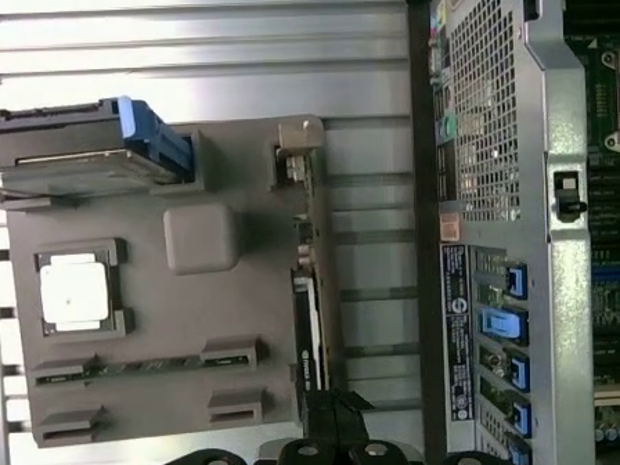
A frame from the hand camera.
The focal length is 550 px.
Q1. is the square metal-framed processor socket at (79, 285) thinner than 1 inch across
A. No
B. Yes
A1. A. No

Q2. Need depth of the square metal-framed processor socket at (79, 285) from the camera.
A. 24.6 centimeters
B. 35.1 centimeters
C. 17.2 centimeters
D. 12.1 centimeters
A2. B. 35.1 centimeters

